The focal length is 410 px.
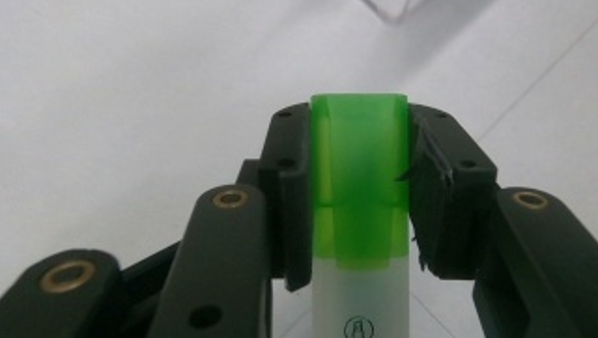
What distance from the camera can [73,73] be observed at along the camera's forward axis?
7.90 inches

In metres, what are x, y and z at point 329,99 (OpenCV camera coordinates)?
(0.008, -0.018, 0.107)

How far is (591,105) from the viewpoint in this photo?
19.4cm

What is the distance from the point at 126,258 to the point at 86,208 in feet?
0.094

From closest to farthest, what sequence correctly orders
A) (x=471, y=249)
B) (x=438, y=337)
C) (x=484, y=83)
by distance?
(x=471, y=249) → (x=438, y=337) → (x=484, y=83)

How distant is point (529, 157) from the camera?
187 millimetres

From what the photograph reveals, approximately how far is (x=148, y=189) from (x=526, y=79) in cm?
19.1

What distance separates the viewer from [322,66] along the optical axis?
0.204 metres

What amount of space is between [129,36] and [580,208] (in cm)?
23.3

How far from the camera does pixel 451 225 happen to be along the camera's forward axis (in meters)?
0.083

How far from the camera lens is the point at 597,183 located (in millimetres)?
182

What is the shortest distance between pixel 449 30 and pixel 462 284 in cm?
13.1

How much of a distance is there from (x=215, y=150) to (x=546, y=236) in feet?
0.481

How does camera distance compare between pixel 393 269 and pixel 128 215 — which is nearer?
pixel 393 269

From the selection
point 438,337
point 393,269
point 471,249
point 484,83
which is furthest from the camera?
point 484,83

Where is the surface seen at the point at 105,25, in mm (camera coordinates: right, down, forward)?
(-96, -72, 211)

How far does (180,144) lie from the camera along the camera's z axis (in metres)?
0.188

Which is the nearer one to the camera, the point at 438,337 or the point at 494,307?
the point at 494,307

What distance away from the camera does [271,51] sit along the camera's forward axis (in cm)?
20.6

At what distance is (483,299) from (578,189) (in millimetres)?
141

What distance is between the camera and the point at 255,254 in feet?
0.212

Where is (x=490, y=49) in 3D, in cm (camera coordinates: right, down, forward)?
(10.1, -6.3, 20.6)
